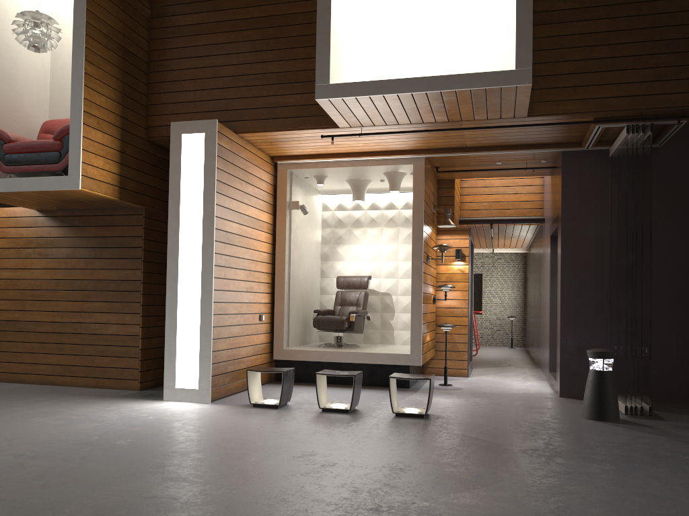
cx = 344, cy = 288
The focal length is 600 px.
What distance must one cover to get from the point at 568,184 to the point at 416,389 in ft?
10.5

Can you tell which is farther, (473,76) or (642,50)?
(642,50)

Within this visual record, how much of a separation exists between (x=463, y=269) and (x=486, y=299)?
7.85 metres

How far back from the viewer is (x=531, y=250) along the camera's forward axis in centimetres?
1403

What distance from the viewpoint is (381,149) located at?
7.55 m

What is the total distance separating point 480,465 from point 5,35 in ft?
23.2

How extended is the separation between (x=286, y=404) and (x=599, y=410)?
10.4 feet

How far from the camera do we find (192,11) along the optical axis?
715cm

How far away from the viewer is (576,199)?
7.33 m

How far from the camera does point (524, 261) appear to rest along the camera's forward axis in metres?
16.5

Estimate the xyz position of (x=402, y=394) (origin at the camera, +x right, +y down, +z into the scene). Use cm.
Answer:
(71, 131, 733)

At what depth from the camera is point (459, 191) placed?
10.3 metres

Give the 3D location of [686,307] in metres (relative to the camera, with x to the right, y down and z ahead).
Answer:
(4.01, 0.23, 6.99)

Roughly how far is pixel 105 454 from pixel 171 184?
11.0ft

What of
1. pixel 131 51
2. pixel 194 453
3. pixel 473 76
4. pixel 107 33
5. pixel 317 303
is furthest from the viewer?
pixel 317 303

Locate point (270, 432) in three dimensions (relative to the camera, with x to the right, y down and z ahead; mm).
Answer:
(-628, 1222, 5031)

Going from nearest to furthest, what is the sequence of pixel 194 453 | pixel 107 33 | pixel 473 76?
pixel 194 453
pixel 473 76
pixel 107 33

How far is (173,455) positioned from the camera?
4230mm

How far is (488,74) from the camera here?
534 cm

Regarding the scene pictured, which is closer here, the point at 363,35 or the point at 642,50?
the point at 642,50

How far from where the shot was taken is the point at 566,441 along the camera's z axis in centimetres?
491

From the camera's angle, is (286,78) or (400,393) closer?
(286,78)

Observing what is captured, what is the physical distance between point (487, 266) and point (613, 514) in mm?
13930
